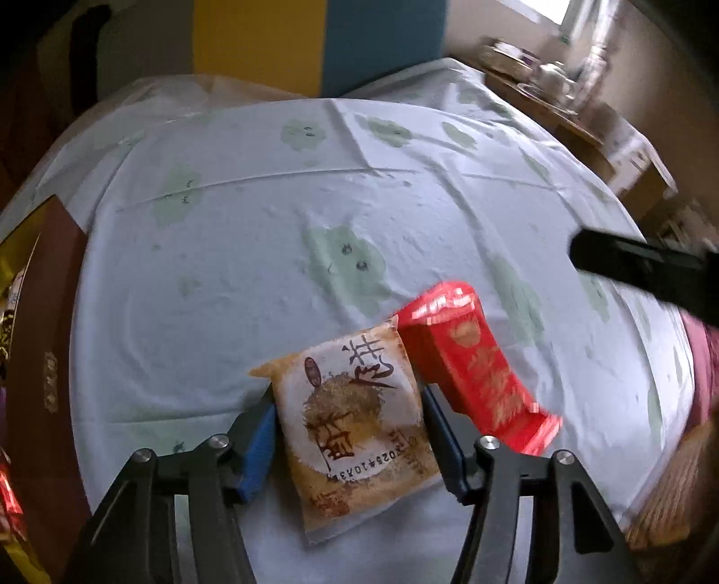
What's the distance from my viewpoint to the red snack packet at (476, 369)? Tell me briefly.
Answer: The depth of the red snack packet at (476, 369) is 12.6 cm.
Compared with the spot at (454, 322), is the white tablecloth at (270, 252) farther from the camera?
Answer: Yes
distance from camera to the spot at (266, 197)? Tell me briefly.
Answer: The distance between the lens and the spot at (266, 197) is 17.8 cm.
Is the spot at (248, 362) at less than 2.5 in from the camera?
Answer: No
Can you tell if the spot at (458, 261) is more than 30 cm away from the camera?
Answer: No
